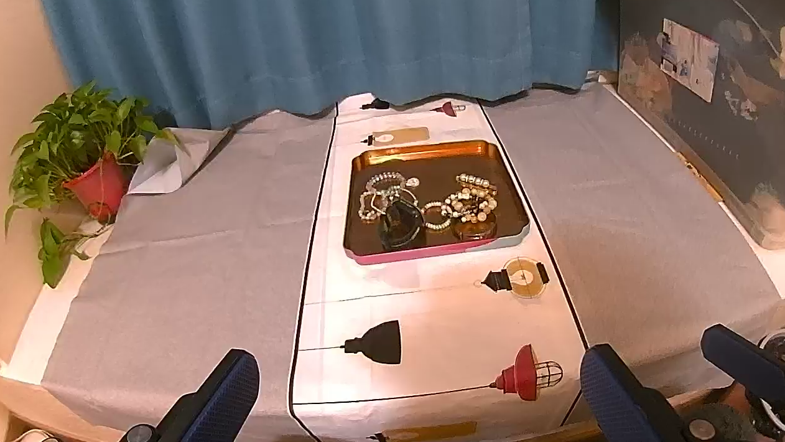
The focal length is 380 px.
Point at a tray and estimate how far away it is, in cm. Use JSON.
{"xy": [433, 163], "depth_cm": 64.9}
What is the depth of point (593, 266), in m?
0.45
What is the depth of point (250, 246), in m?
0.55
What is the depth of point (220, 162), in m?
0.75
